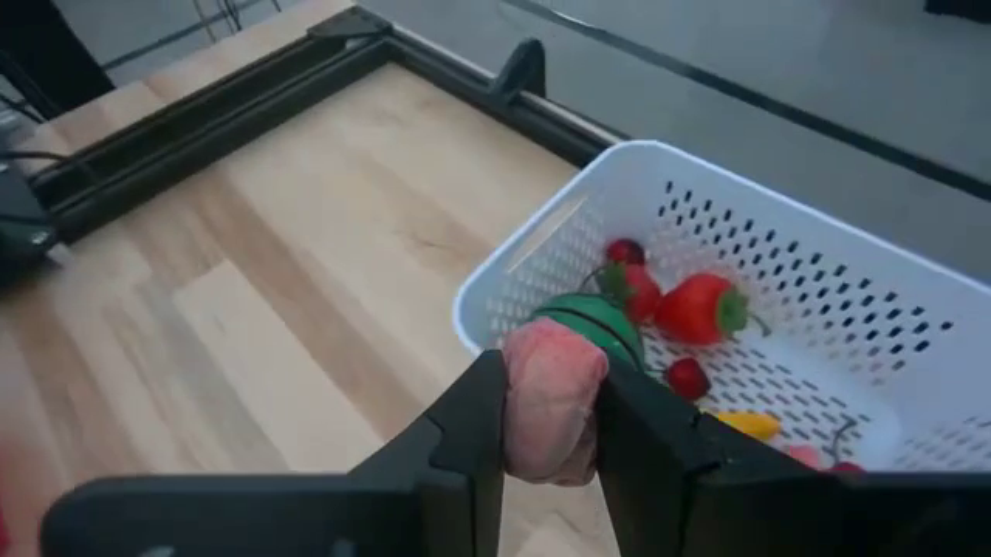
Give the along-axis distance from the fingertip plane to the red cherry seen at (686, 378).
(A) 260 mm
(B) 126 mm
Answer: B
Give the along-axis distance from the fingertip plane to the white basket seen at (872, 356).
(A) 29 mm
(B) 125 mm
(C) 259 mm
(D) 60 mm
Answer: B
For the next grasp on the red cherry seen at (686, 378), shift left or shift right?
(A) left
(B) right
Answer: B
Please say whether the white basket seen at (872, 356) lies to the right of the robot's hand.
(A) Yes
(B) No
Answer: A
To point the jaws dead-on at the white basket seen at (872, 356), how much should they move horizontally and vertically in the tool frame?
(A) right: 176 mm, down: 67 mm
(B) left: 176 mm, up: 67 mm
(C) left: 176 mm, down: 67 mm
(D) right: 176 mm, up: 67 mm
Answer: A
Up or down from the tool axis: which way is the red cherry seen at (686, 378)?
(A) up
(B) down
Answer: B
